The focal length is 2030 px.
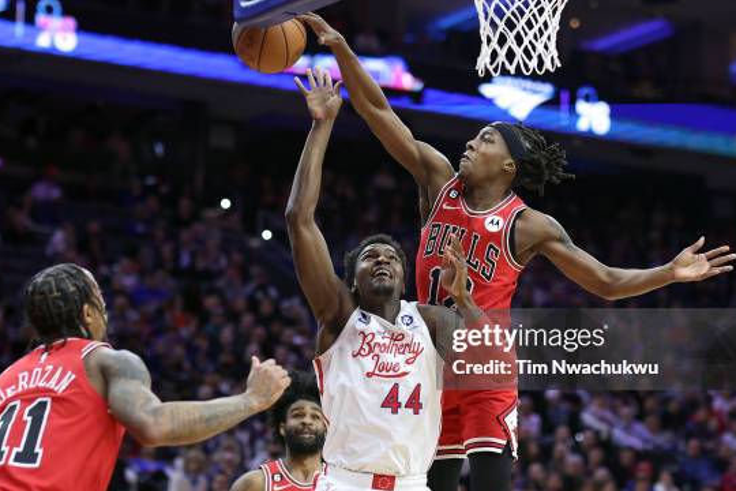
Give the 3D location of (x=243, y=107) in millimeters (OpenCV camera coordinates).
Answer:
(-2145, -2379, 34983)

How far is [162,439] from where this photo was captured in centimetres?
669

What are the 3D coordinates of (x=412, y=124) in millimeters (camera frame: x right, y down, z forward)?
(760, -2070, 34921)

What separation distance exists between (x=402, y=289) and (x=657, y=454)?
14.9 m

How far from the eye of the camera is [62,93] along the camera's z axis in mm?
33257

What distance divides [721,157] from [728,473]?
554 inches

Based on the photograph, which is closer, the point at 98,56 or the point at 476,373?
the point at 476,373

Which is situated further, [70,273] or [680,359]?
[680,359]

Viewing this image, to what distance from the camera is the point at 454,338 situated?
8.95m

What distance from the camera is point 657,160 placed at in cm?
3740

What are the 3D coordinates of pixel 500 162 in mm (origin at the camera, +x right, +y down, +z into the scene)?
(629, -390, 9625)

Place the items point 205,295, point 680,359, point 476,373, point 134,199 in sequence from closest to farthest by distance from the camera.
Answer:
1. point 476,373
2. point 680,359
3. point 205,295
4. point 134,199

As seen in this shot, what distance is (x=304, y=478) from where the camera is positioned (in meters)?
10.4

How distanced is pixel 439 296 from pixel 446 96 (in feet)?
70.8

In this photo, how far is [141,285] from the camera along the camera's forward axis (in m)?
25.7

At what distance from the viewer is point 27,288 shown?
24.0 ft

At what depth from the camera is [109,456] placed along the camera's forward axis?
701cm

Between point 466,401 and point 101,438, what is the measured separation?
2.51m

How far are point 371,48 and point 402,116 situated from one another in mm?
3190

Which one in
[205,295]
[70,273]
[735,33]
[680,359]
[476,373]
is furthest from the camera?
[735,33]

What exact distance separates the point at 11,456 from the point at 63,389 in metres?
0.29

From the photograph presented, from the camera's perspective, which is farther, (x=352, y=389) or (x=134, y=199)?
(x=134, y=199)

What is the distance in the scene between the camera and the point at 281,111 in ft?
115
